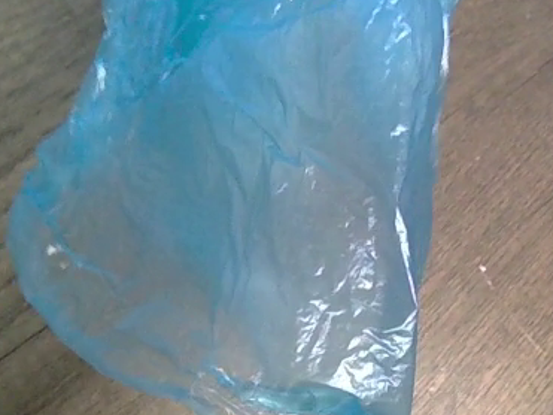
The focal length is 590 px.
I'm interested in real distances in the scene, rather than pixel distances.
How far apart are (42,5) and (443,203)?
0.181 m

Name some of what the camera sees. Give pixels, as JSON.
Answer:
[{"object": "film", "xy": [249, 184]}]

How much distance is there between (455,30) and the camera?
0.919 ft

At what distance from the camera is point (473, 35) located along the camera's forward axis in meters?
0.281

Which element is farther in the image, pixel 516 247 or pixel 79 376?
pixel 516 247

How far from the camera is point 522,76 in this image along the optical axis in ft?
0.920

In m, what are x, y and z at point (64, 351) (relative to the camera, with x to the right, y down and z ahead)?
(-0.073, 0.050, 0.207)

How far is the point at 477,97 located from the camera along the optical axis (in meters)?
0.272

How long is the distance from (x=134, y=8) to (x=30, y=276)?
0.095 meters

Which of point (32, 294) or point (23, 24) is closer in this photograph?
point (32, 294)

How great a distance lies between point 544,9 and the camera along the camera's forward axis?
0.971 ft

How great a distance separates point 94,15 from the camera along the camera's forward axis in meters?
0.247

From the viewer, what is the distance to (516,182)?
26.2 centimetres

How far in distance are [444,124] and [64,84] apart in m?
0.160

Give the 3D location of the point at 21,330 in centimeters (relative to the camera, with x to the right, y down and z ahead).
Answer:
(-8.7, 4.2, 20.7)

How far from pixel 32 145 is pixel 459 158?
0.576 ft

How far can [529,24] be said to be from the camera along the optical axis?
29.1 centimetres
